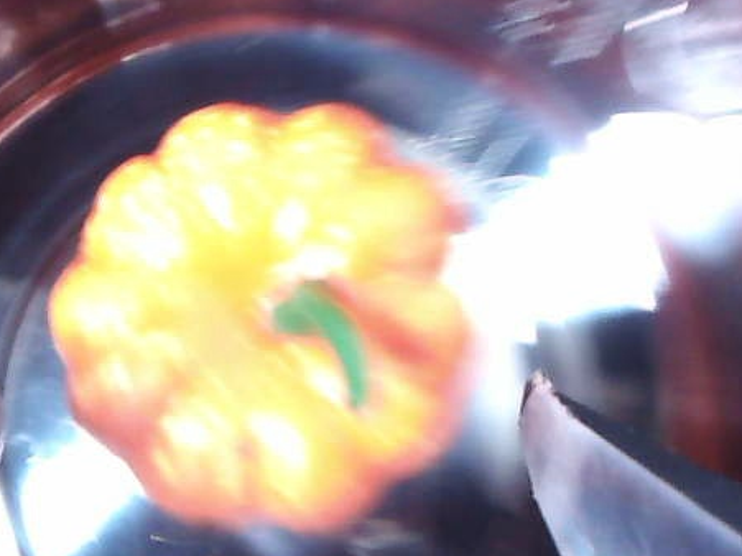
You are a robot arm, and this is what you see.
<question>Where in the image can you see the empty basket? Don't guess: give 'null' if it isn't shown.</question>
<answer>null</answer>
<question>What planar move lines the claw up with the pumpkin at (267, 313), no forward motion? Don't guess: give 'null' if it isn't shown.</question>
<answer>right 0.1 cm; up 1.7 cm</answer>
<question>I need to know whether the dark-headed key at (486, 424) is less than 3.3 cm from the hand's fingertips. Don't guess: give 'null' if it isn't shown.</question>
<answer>null</answer>
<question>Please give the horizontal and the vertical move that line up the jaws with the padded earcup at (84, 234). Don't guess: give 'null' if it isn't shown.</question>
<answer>null</answer>
